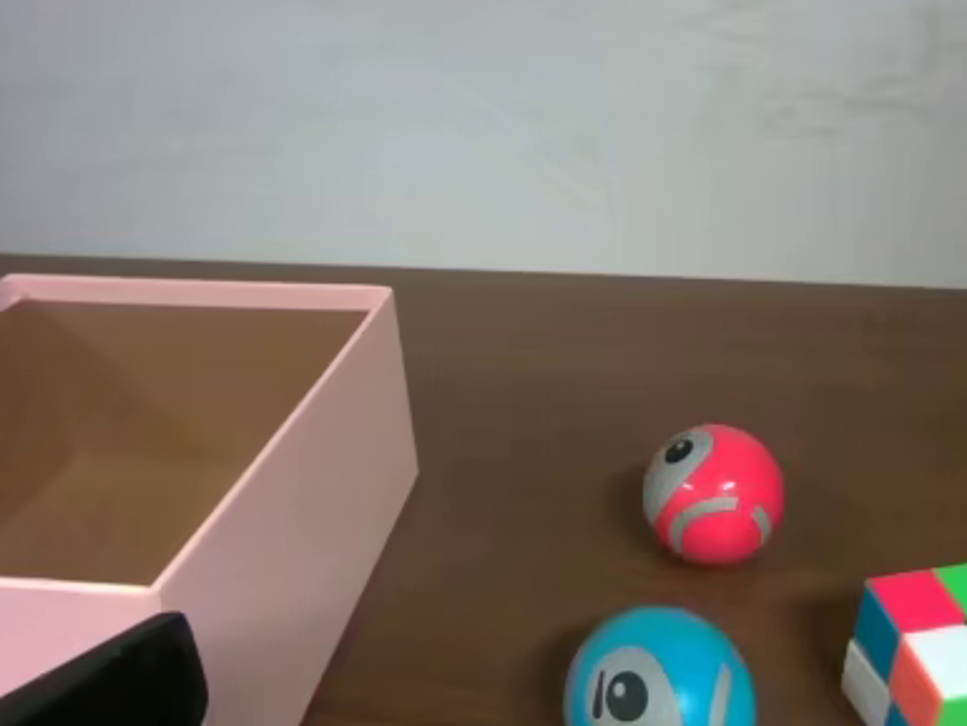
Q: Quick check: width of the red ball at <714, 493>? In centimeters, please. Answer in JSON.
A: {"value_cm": 5.9}
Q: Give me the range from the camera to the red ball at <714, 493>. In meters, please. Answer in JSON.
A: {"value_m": 0.327}
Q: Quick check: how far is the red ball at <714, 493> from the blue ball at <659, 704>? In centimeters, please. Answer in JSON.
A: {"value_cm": 10.9}
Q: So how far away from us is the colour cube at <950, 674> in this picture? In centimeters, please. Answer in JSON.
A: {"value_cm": 24.2}
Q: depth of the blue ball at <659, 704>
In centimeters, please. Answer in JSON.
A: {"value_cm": 23.2}
